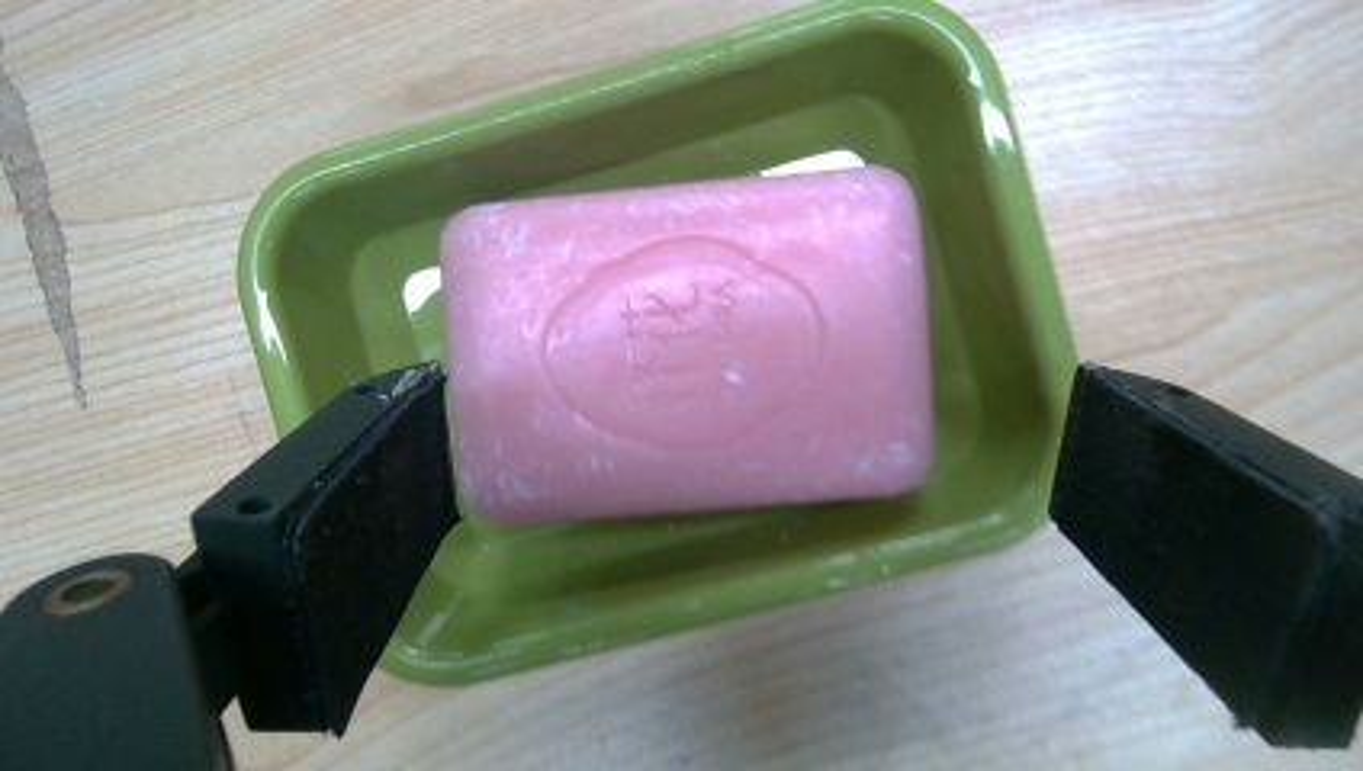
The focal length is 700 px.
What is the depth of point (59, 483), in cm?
15.7
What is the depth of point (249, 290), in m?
0.116
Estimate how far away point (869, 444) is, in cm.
10.6
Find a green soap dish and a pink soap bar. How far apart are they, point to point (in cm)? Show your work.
Green soap dish: pixel (850, 81), depth ~ 12.2 cm
Pink soap bar: pixel (689, 319), depth ~ 10.5 cm
Difference in the image plane ~ 5.2 cm
Depth difference = 12.2 - 10.5 = 1.7 cm
Straight-line distance = sqrt(difference in the image plane**2 + depth difference**2) = sqrt(5.2**2 + 1.7**2) = 5.5 cm
